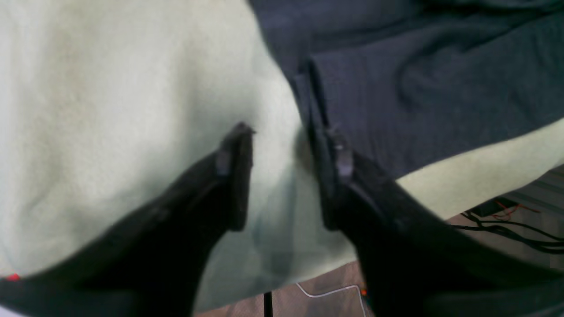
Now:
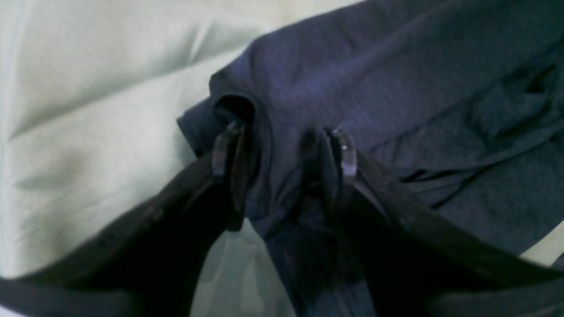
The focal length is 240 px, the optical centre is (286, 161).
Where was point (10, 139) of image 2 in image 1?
out of view
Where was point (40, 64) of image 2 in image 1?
out of view
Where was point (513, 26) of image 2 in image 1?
out of view
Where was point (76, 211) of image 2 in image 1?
[92, 21]
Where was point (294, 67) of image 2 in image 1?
out of view
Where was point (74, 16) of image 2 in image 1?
out of view
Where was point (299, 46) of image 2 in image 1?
out of view
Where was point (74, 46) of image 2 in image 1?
out of view
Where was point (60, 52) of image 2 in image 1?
out of view
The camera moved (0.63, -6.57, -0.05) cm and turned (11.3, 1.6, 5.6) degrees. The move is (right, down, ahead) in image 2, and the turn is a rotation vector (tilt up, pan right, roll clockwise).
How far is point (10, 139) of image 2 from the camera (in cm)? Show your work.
In image 1: out of view, so can't triangulate
Estimated depth ≈ 12.9 cm
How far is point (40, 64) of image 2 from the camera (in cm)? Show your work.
In image 1: out of view, so can't triangulate
Estimated depth ≈ 13.0 cm
